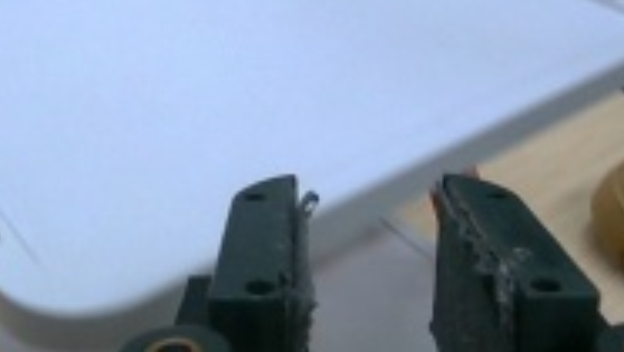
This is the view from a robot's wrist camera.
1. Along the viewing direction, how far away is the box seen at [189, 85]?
~20.1 cm.
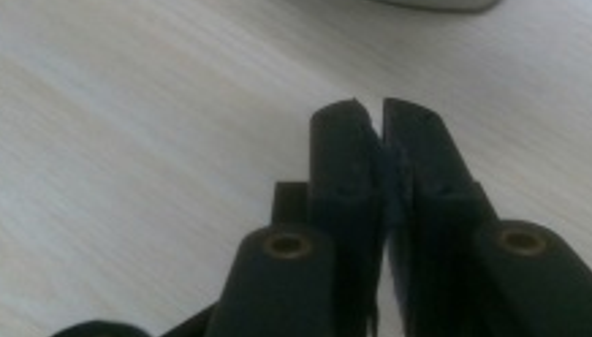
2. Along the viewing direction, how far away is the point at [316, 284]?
~6.4 cm.
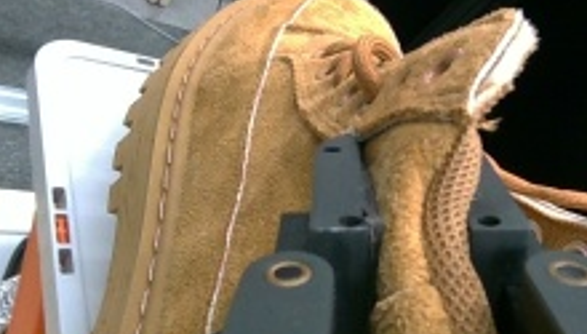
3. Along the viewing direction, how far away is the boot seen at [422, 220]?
~8.4 cm.
